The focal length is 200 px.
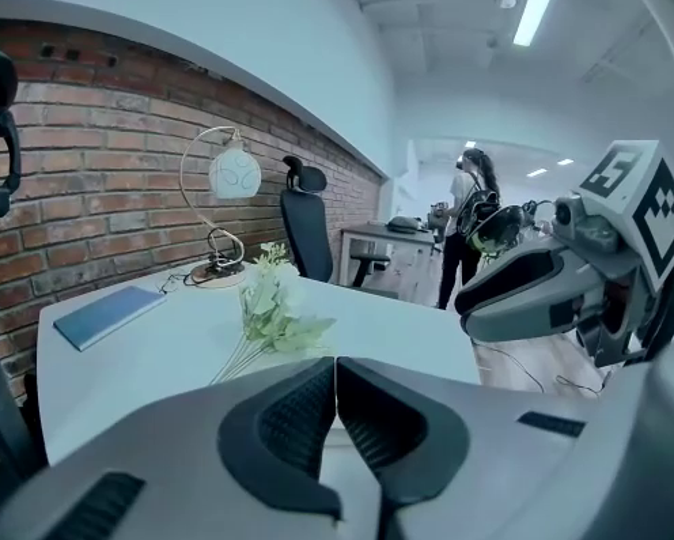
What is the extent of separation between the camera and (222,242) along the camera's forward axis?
2.471 ft

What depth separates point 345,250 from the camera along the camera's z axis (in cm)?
186.3

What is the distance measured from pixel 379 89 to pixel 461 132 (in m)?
1.39

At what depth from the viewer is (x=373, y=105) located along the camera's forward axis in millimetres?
1613

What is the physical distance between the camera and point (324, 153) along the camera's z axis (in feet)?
4.24

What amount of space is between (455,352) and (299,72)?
1.18 metres

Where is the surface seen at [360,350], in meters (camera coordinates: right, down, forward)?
(0.038, 0.127, 0.314)

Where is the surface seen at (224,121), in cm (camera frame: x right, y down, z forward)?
(-42.7, -56.0, 61.6)

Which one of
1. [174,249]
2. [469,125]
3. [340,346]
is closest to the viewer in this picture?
[340,346]

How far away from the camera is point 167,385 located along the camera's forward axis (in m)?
0.19

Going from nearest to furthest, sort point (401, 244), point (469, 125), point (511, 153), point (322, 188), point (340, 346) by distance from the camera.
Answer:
point (340, 346)
point (322, 188)
point (401, 244)
point (469, 125)
point (511, 153)

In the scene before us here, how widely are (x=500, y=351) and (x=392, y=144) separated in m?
2.75

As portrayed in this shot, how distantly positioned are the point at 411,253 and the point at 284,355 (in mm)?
3479

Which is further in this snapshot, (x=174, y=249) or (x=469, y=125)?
(x=469, y=125)

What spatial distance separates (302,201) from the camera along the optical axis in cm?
91.5

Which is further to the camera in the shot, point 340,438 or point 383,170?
point 383,170

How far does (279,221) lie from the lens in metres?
1.04

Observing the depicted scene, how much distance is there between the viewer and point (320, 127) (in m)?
1.04

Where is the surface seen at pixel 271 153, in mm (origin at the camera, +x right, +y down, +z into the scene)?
(-316, -559, 875)

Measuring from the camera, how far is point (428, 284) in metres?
2.76

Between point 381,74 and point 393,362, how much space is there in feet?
8.70

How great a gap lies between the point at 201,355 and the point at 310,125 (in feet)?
4.19

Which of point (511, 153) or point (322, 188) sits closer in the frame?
point (322, 188)
